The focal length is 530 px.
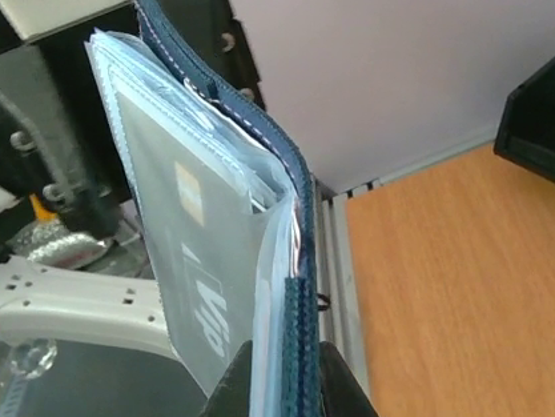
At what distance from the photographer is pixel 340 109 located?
2.239 ft

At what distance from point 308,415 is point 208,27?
0.13 metres

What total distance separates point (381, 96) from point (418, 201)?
147 mm

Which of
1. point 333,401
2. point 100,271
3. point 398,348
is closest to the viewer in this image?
point 333,401

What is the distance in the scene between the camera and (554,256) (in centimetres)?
49.1

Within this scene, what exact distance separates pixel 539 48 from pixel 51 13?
1.992ft

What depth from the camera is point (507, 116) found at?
54.9cm

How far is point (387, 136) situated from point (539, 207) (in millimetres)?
233

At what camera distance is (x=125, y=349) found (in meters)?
0.71

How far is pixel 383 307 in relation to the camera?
55.2cm

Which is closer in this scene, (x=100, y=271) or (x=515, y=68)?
(x=515, y=68)

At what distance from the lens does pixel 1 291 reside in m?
0.45

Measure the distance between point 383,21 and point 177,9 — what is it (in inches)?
19.09

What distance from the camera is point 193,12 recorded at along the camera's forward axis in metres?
0.17

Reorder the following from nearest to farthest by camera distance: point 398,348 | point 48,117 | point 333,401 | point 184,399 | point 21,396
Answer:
point 333,401, point 48,117, point 398,348, point 184,399, point 21,396

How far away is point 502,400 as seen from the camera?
43.3cm

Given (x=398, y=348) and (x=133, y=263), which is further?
(x=133, y=263)

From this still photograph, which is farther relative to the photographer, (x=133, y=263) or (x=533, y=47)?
(x=133, y=263)

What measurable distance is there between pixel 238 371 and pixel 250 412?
1.2 centimetres

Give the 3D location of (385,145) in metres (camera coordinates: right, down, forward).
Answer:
(0.149, -0.087, 0.719)

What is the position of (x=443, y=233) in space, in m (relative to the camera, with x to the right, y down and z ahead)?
(0.183, 0.028, 0.575)

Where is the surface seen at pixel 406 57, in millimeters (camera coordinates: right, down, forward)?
(158, -184, 629)

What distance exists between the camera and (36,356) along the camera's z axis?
2.518ft
